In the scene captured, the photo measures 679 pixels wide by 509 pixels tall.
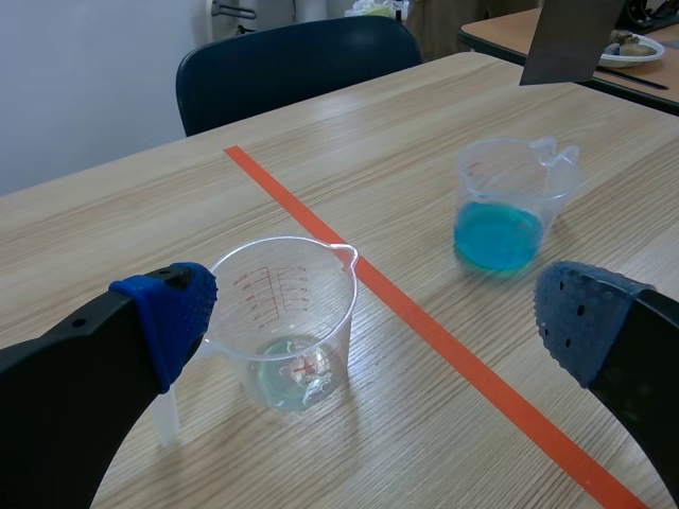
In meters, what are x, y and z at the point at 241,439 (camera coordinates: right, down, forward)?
(-0.065, 0.114, 0.266)

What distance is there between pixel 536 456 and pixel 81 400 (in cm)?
26.4

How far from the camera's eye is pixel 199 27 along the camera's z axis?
183.5 cm

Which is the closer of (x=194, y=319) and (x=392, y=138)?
(x=194, y=319)

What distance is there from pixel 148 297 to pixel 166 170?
0.467m

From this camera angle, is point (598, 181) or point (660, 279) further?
point (598, 181)

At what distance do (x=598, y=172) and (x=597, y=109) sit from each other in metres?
0.181

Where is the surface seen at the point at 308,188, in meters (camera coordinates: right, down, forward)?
(-0.039, -0.083, 0.466)

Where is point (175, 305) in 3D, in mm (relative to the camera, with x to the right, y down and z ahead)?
(-37, 10, 93)

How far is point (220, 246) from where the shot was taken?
1.311 feet

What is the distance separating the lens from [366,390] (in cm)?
28.8

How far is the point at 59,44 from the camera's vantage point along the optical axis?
3.382ft

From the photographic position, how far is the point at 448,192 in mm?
453

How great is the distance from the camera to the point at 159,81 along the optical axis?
1.485 metres

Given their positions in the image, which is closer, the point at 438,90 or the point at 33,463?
the point at 33,463

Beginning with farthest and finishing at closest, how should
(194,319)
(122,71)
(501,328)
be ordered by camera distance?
(122,71) → (501,328) → (194,319)

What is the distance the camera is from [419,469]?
25.0 centimetres

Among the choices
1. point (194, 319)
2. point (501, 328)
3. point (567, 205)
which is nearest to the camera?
point (194, 319)

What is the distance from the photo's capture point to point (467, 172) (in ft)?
1.182

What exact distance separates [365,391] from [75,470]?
0.764 feet

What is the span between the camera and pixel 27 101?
3.111 ft

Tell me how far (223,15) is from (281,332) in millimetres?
2099

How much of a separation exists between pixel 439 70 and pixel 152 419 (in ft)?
2.228
